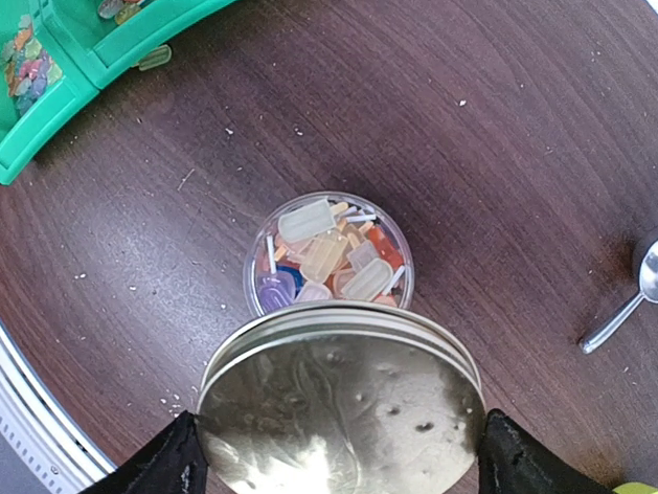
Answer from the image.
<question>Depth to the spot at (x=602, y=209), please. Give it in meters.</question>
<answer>The spot at (x=602, y=209) sits about 0.218m away.</answer>
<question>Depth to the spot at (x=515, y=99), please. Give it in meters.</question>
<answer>The spot at (x=515, y=99) sits about 0.217m away.</answer>
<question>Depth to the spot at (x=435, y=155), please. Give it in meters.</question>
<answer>The spot at (x=435, y=155) sits about 0.221m away.</answer>
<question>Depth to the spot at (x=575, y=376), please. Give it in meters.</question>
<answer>The spot at (x=575, y=376) sits about 0.224m away.</answer>
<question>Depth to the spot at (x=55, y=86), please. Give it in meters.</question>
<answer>The spot at (x=55, y=86) sits about 0.181m away.</answer>
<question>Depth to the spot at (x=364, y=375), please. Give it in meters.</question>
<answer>The spot at (x=364, y=375) sits about 0.078m away.</answer>
